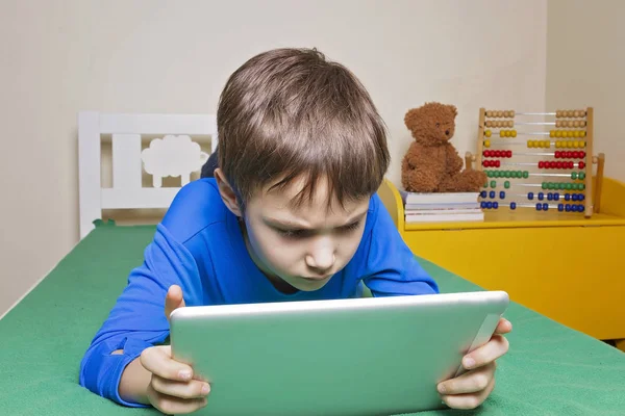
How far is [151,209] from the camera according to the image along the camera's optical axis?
7.52 feet

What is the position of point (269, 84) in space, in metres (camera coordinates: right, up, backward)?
(-0.05, 0.15, -0.78)

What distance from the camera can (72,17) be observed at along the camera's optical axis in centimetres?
212

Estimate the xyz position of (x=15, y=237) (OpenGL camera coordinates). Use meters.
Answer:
(-1.02, -0.10, -2.15)

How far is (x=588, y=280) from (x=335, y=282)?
1269 mm

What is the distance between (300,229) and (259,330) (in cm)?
19

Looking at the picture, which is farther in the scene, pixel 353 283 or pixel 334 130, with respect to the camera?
pixel 353 283

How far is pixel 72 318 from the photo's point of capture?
1.10 m

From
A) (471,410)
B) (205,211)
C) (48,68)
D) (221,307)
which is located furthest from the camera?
(48,68)

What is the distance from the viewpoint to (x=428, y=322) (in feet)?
1.89

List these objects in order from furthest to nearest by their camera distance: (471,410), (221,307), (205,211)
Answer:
(205,211) > (471,410) > (221,307)

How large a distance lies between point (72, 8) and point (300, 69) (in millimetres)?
1607

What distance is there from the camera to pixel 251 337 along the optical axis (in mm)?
543

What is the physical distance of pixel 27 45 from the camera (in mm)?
2104

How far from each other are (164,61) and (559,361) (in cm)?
174

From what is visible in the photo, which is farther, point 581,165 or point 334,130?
point 581,165

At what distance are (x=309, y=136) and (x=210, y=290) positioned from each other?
377 mm

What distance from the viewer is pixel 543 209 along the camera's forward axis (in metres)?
2.26

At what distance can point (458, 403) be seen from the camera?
670 millimetres

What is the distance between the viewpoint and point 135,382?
2.35ft

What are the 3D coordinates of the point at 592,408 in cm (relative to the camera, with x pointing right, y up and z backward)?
(31, -23, -71)

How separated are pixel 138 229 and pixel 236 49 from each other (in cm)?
73

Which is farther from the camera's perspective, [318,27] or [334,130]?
[318,27]
